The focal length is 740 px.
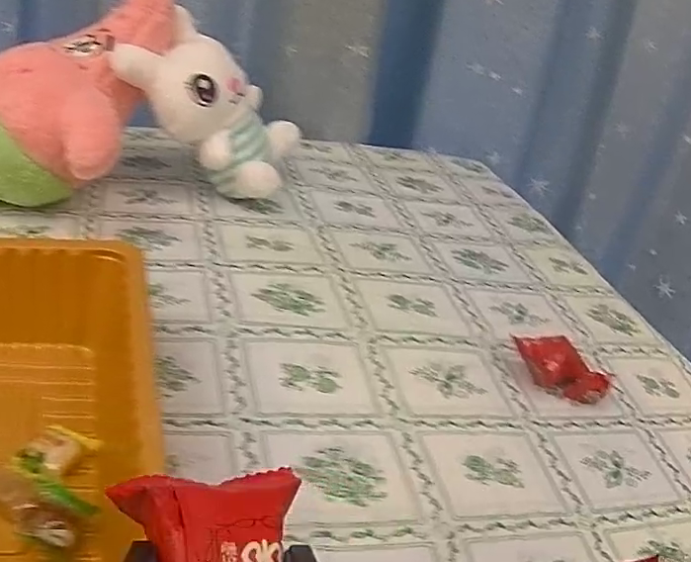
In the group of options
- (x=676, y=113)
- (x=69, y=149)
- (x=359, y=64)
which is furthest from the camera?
(x=676, y=113)

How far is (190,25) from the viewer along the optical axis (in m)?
0.665

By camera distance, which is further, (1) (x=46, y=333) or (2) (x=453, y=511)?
(1) (x=46, y=333)

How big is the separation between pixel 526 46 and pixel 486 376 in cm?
56.1

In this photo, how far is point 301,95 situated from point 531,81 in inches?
12.19

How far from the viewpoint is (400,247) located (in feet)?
2.204

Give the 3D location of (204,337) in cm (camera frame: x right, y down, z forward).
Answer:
(-9.5, 3.8, 48.9)

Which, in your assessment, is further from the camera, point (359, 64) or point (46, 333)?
point (359, 64)

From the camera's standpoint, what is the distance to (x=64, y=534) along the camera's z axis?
0.311 meters

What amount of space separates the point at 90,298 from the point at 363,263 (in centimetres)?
24.8

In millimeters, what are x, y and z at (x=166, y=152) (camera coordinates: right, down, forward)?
(-188, -140, 768)

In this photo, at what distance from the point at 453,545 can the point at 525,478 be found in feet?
0.275

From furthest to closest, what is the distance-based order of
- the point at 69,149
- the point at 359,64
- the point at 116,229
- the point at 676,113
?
the point at 676,113 > the point at 359,64 > the point at 116,229 > the point at 69,149

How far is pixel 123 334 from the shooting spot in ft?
1.284

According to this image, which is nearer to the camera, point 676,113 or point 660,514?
point 660,514

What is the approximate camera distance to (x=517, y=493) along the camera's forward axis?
0.426m

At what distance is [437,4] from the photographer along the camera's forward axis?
3.024 ft

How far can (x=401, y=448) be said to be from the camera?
17.28 inches

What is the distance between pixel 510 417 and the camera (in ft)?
1.616

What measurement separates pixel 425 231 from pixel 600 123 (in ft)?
1.440

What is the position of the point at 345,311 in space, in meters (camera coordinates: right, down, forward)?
(0.000, 0.022, 0.554)

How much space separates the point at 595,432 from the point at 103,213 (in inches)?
17.27

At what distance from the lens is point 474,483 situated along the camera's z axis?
426 mm
